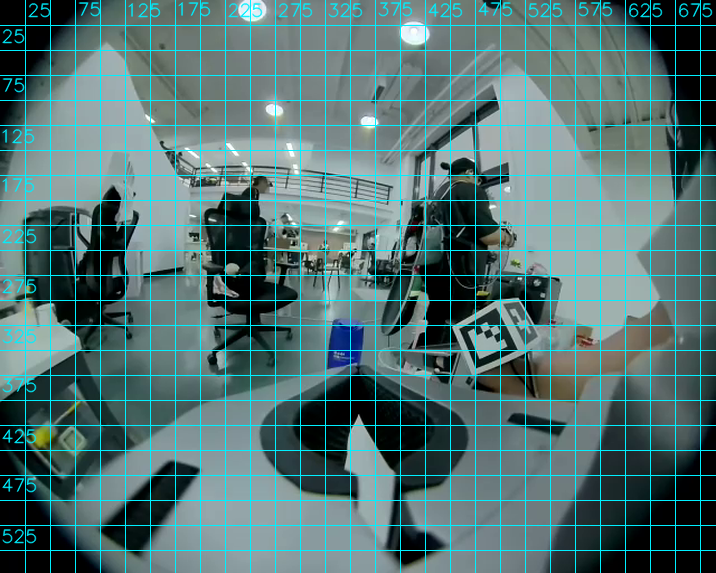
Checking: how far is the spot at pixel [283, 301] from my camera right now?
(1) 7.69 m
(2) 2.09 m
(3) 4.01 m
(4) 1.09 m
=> 4
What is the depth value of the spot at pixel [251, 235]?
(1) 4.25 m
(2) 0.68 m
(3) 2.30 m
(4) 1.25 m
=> 4
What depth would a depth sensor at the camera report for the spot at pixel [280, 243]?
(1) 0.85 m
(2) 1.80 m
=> 2
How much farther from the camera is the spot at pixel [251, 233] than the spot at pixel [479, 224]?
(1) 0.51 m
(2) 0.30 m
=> 1
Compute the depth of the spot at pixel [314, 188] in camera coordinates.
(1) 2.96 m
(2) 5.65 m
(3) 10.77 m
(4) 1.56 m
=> 2
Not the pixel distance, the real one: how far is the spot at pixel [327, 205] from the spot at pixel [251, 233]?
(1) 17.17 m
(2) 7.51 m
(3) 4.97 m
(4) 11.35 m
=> 3
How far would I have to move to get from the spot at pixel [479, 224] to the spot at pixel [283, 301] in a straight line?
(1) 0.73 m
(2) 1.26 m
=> 2
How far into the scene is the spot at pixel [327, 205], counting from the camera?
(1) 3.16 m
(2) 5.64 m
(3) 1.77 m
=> 2
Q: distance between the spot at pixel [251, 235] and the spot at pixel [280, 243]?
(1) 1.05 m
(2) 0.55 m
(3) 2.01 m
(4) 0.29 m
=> 2
